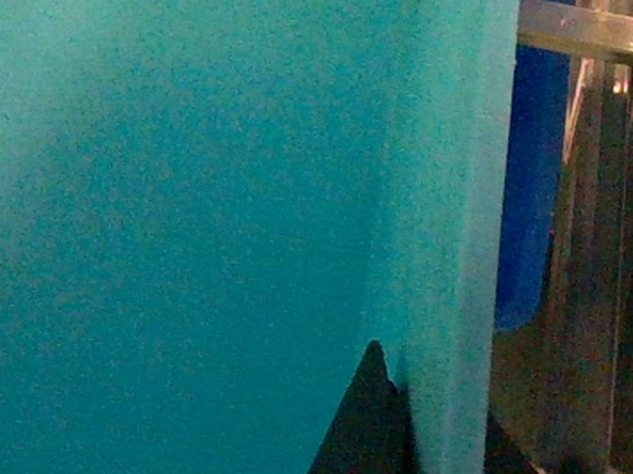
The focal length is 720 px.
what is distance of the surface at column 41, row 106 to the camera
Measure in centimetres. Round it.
The surface at column 41, row 106 sits about 20 centimetres away.
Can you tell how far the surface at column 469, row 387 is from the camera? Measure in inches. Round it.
Approximately 3 inches.
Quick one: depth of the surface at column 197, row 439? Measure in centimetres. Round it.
The camera is 18 centimetres from the surface at column 197, row 439.
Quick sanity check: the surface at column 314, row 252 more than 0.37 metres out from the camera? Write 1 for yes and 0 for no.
0
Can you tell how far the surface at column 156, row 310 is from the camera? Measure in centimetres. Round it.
Its depth is about 19 centimetres.
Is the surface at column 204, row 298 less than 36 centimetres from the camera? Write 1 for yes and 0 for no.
1
